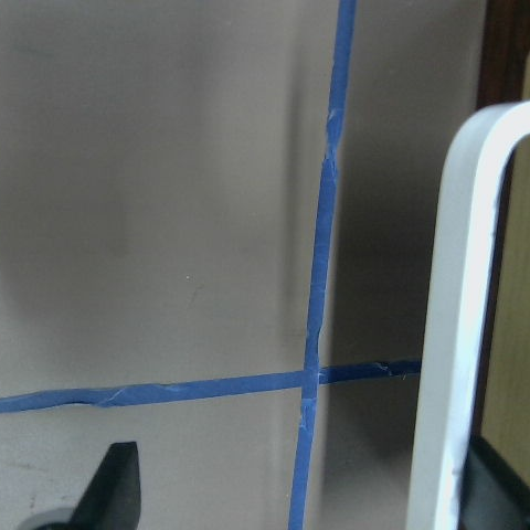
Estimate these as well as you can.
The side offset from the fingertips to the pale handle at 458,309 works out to 4.7 centimeters to the right.
